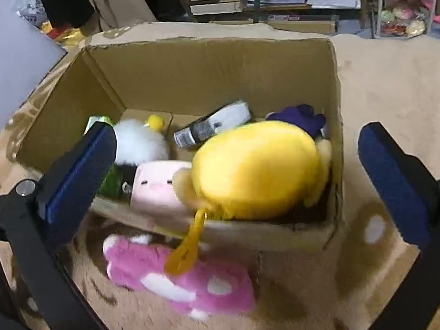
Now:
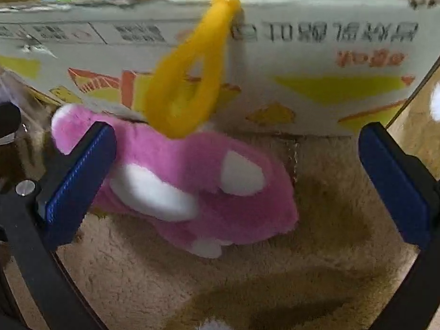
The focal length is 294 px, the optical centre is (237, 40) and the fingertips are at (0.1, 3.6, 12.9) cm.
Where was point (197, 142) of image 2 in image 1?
[194, 270]
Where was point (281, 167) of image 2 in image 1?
[246, 279]
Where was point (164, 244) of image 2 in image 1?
[173, 311]
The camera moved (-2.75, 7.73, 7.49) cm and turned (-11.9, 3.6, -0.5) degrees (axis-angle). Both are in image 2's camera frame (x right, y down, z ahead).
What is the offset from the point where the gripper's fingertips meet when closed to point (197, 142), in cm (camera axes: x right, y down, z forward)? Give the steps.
Match in image 1: (194, 270)
Lens distortion: too large to triangulate
Depth by eye ≈ 10.8 cm
Right of the camera ≈ -1.6 cm
Down from the camera ≈ 3.9 cm
From the fingertips = (right, down, depth) - fingertips = (-1.6, 3.9, 10.8) - (0.1, 3.6, 12.9) = (-1.7, 0.3, -2.1) cm
If I closed now, would that point be between the fingertips? yes
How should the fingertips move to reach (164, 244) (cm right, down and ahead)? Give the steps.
Match in image 1: (173, 311)
Lens distortion: too large to triangulate
Depth by eye ≈ 12.8 cm
Right of the camera ≈ -4.0 cm
Down from the camera ≈ 11.1 cm
From the fingertips = (right, down, depth) - fingertips = (-4.0, 11.1, 12.8) - (0.1, 3.6, 12.9) = (-4.1, 7.5, -0.1) cm
If I closed now, would that point be between the fingertips? no
